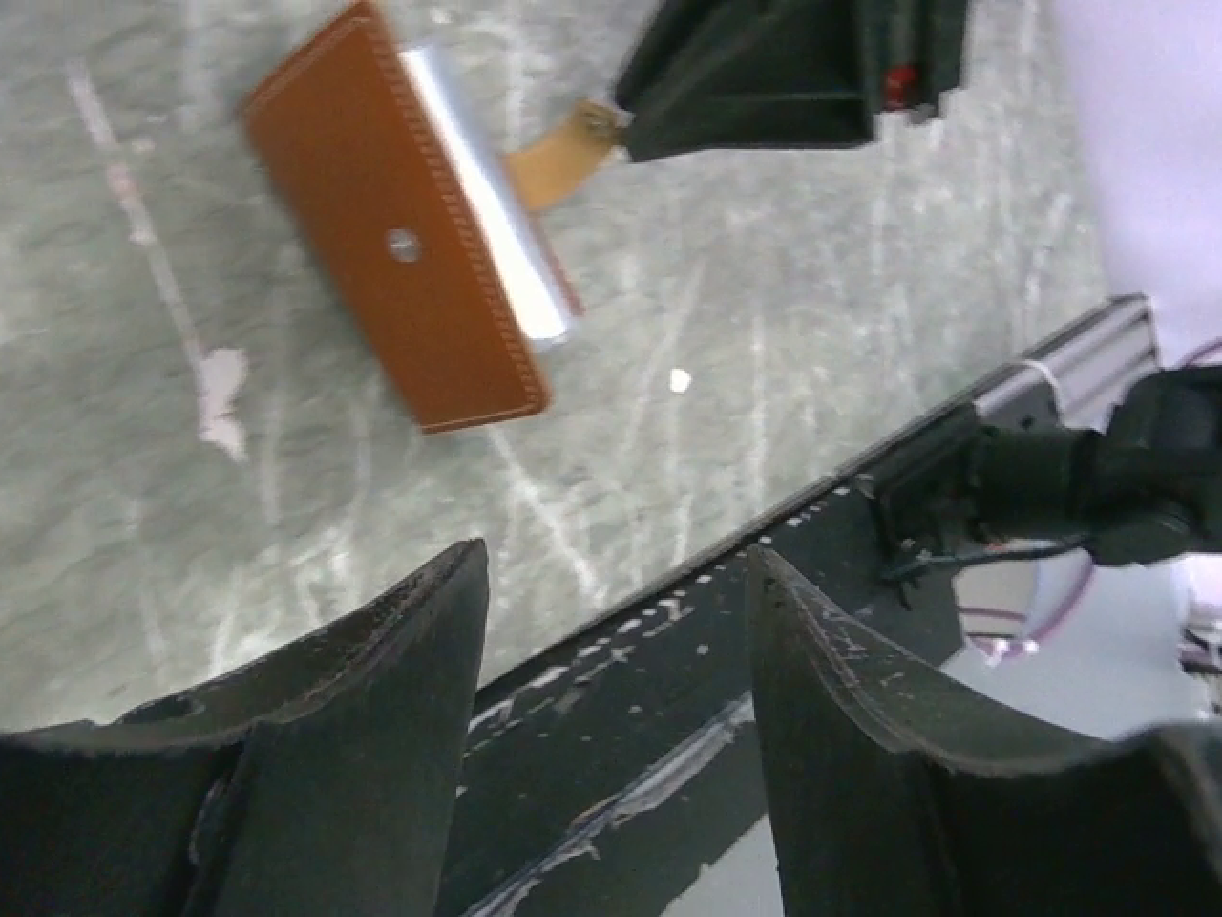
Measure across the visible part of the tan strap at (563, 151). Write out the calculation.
True size ≈ 2.2 cm
Edges: (549, 132), (585, 181)
Size in the image = √((585 − 549)² + (181 − 132)²) = 61 px
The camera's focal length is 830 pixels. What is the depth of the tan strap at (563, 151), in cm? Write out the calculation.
Depth = focal length × true size ÷ size in the image = 830 × 2.2 ÷ 61 = 29.9 cm
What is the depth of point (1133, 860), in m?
0.037
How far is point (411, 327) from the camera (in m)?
0.228
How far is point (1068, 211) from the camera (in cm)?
57.6
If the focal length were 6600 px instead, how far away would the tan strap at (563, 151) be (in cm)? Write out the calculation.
Depth = focal length × true size ÷ size in the image = 6600 × 2.2 ÷ 61 = 238.0 cm
